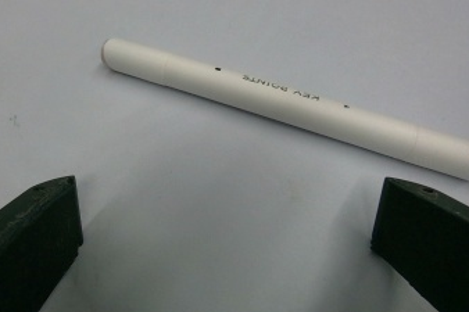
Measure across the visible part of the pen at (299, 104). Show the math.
Actual size: about 1.2 cm
Opposite edges: (294, 125), (303, 93)
Size in pixels = sqrt((303 - 294)^2 + (125 - 93)^2) = 33 px
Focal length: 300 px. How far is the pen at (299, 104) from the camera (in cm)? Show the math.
Distance from the camera = focal length * actual size / size in pixels = 300 * 1.2 / 33 = 10.9 cm
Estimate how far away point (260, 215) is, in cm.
10.3
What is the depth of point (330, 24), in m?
0.14
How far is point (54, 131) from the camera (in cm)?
11.7
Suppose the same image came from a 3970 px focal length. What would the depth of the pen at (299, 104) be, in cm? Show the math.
Distance from the camera = focal length * actual size / size in pixels = 3970 * 1.2 / 33 = 144.4 cm
